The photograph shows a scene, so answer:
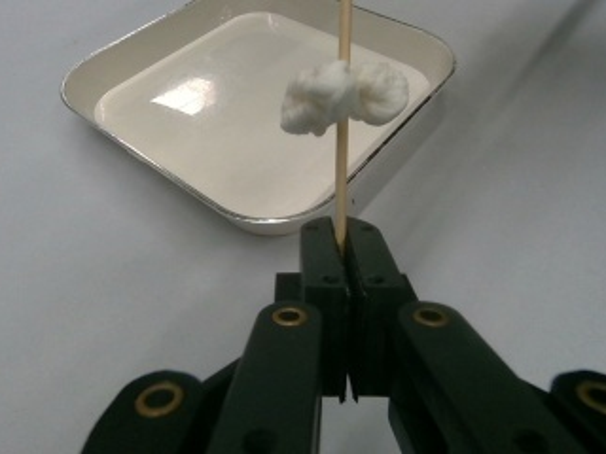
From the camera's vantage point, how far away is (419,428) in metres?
0.066

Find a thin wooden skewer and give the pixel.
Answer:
(343, 161)

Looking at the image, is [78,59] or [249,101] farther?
[78,59]

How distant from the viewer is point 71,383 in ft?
0.419

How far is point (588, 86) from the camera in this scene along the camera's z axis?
217 mm

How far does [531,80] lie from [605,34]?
0.071 m

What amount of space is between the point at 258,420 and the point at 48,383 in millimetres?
111

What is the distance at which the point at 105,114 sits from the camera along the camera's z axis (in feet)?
0.659

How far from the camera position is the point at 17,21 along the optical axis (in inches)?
10.21

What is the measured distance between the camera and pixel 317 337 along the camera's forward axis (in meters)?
0.065

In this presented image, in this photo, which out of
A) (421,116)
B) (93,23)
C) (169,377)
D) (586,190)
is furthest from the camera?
(93,23)

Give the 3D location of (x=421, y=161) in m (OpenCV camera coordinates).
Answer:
(0.053, -0.029, 0.185)

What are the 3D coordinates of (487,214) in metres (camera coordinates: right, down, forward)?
(0.074, -0.005, 0.167)

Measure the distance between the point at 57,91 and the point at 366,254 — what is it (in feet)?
0.690

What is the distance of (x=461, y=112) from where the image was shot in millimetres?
205

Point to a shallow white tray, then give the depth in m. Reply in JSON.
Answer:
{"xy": [86, 93], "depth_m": 0.199}

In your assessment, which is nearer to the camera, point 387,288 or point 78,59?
point 387,288

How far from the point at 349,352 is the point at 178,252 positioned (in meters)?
0.096

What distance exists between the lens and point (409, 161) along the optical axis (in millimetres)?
185
